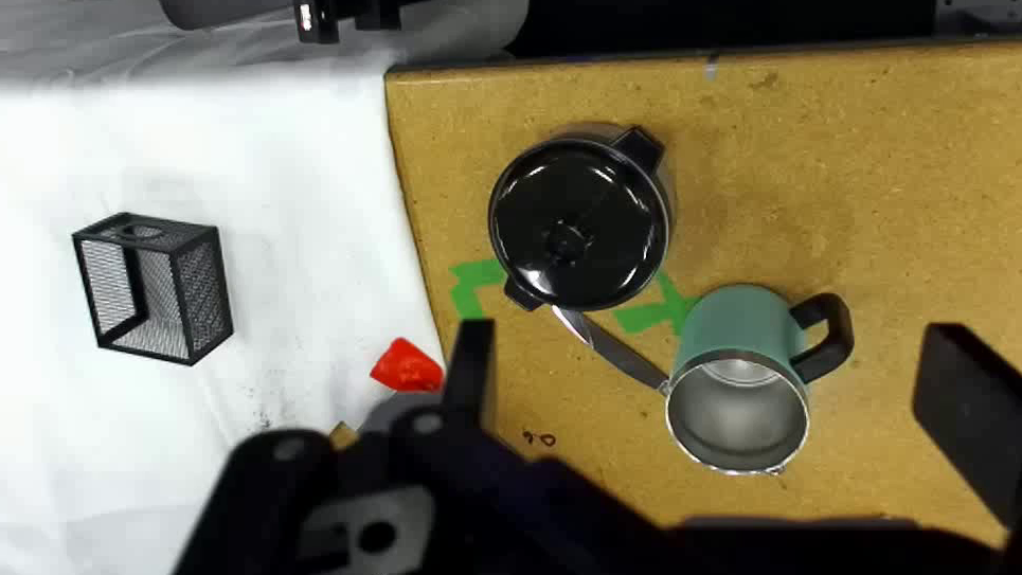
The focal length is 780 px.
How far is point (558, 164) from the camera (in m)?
0.517
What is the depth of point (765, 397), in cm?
54.9
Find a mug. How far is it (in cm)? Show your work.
Pixel: (719, 427)
Edges: (702, 463), (786, 301)
Apparent size = sqrt((786 - 702)^2 + (463 - 301)^2) = 182 px
Real size: about 12.8 cm
Depth = focal length * real size / apparent size = 780 * 12.8 / 182 = 54.9 cm
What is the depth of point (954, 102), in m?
0.493
